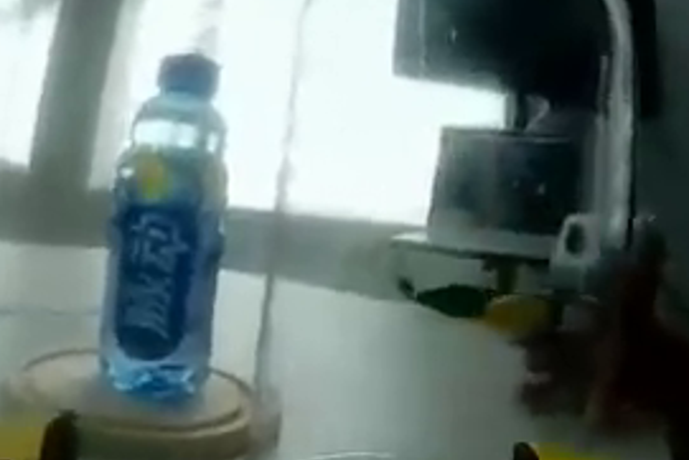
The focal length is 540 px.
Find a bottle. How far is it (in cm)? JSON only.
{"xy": [174, 174], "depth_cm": 29.7}
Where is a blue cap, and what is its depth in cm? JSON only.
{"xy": [184, 72], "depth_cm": 31.7}
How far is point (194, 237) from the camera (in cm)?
30.3
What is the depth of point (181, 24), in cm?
215.4
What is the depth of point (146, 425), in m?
0.256
